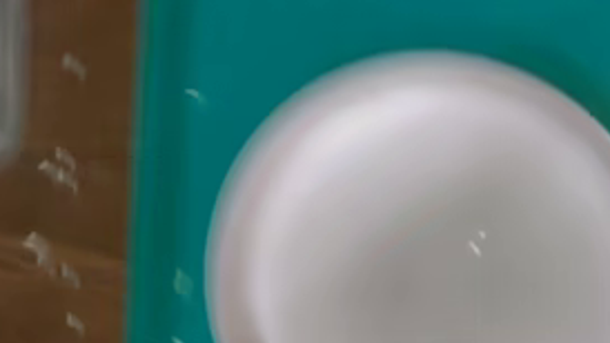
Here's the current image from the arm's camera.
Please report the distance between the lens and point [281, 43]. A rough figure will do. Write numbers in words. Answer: Thirteen inches.
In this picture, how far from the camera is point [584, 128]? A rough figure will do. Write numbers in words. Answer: Eleven inches.
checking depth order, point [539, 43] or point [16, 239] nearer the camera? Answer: Point [539, 43].
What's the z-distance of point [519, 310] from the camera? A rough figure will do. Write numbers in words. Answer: Eleven inches.
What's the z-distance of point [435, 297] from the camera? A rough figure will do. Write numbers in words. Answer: Twelve inches.
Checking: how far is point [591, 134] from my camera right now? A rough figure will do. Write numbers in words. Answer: Eleven inches.
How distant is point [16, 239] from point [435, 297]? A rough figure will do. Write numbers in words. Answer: Eight inches.
